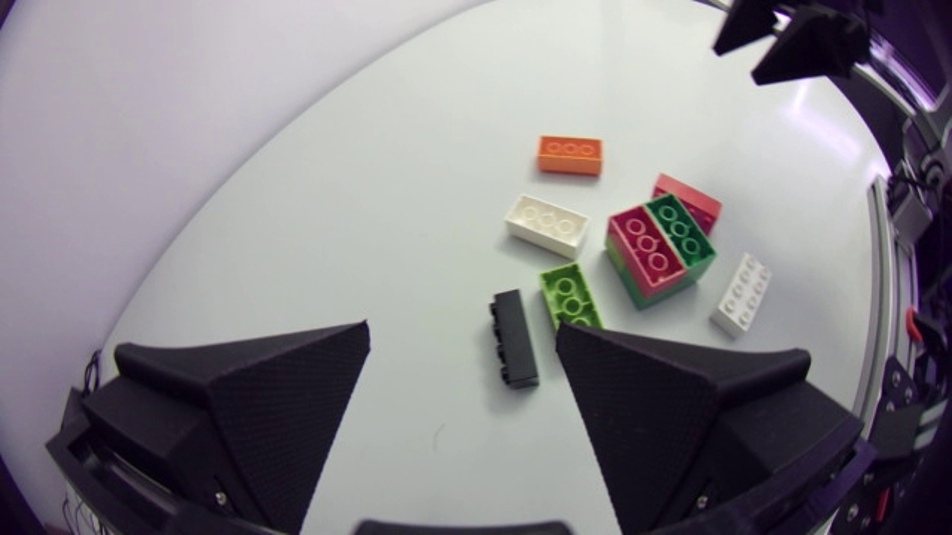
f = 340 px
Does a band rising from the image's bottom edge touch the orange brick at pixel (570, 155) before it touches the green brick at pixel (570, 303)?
no
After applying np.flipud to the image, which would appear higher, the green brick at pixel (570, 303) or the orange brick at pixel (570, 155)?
the green brick
